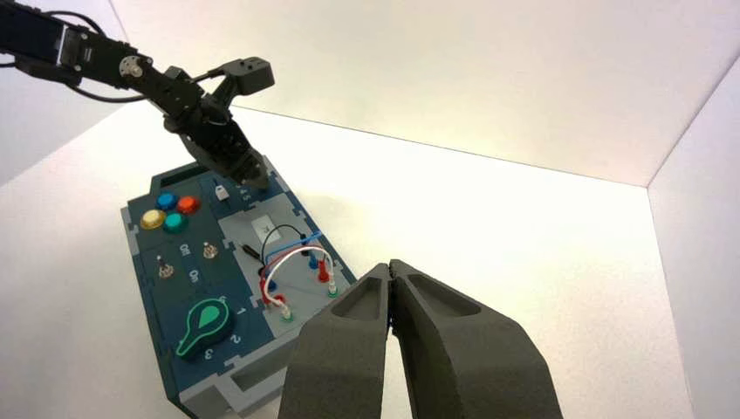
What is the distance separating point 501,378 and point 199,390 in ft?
1.180

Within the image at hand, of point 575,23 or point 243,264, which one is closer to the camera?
point 243,264

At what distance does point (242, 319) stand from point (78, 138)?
67.5 cm

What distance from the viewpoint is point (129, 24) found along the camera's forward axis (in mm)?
792

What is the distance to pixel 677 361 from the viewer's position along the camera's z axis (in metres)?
0.438

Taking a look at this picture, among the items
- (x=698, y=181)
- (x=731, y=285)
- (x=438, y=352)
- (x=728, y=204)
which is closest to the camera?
(x=438, y=352)

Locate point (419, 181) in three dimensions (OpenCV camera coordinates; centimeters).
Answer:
(9.9, -5.5, 67.0)

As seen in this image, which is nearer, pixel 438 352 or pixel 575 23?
pixel 438 352

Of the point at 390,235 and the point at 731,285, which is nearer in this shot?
the point at 731,285

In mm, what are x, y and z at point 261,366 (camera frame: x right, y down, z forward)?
(-102, 154, 367)

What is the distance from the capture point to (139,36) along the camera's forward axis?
0.805 metres

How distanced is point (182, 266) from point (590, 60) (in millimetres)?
626

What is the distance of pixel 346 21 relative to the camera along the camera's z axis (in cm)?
62.2

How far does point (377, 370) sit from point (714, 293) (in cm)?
51.9

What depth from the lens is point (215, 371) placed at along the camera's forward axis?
0.360 m

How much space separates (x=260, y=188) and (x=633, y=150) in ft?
1.964

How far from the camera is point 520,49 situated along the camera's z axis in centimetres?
55.7

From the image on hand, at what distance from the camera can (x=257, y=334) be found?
0.385 m

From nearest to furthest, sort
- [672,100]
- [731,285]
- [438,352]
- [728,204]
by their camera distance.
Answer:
[438,352]
[731,285]
[728,204]
[672,100]

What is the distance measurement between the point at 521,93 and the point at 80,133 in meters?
0.883

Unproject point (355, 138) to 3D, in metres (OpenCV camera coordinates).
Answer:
(-0.018, -0.151, 0.764)

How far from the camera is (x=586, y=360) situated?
1.453ft

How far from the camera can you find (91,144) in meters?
0.771
